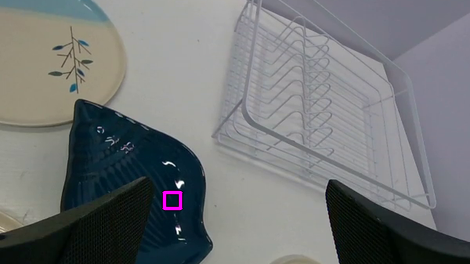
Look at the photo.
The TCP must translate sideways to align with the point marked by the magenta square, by three inches to the left.
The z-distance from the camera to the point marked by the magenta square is fourteen inches.
